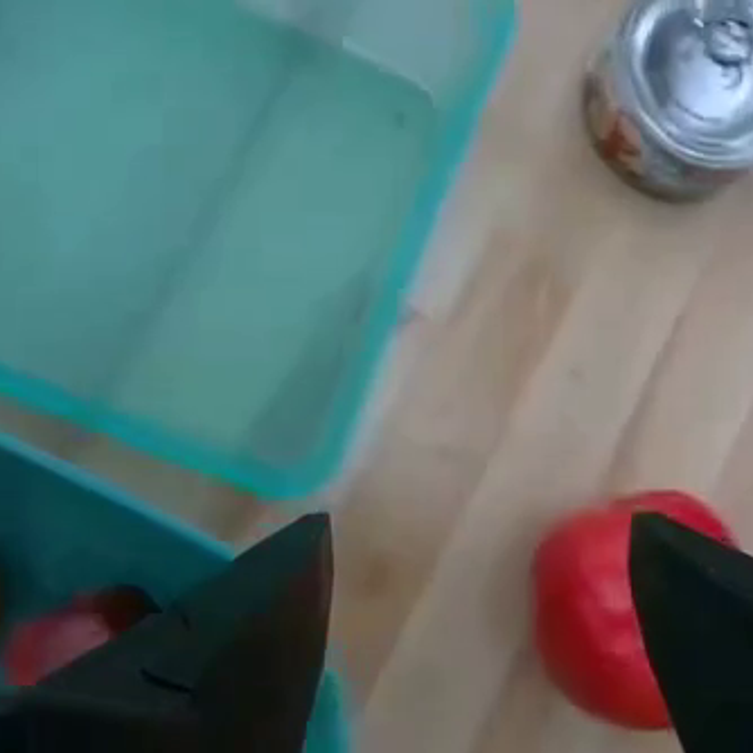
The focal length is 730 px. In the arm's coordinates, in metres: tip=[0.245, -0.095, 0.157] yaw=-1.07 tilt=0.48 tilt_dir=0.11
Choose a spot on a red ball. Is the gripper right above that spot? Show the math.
Red ball: pixel (587, 623)
Where the gripper would land: (363, 502)
Offset right in the picture: about 0.062 m
Offset up in the picture: about -0.036 m
Picture right, in the arm's axes = (cos(yaw), sin(yaw)) = (cos(-1.07), sin(-1.07)) = (0.480, -0.877)
Picture up, in the arm's axes = (-sin(yaw), cos(yaw)) = (0.877, 0.480)
Move = offset right * picture right + offset up * picture up = 0.062 * (0.480, -0.877) + (-0.036) * (0.877, 0.480) = (-0.002, -0.072) m
New position = tip + move = (0.245, -0.095) + (-0.002, -0.072) = (0.243, -0.167) m
Length of the move = sqrt((-0.002)^2 + (-0.072)^2) = 0.072 m
Lined up (within 0.02 m)? 0.072 >= 0.02, so no
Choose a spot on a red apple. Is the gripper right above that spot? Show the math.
Red apple: pixel (61, 634)
Where the gripper would land: (363, 502)
Offset right in the picture: about -0.093 m
Offset up in the picture: about -0.036 m
Picture right, in the arm's axes = (cos(yaw), sin(yaw)) = (cos(-1.07), sin(-1.07)) = (0.480, -0.877)
Picture up, in the arm's axes = (-sin(yaw), cos(yaw)) = (0.877, 0.480)
Move = offset right * picture right + offset up * picture up = -0.093 * (0.480, -0.877) + (-0.036) * (0.877, 0.480) = (-0.076, 0.064) m
New position = tip + move = (0.245, -0.095) + (-0.076, 0.064) = (0.169, -0.031) m
Length of the move = sqrt((-0.076)^2 + 0.064^2) = 0.099 m
Lined up (within 0.02 m)? 0.099 >= 0.02, so no
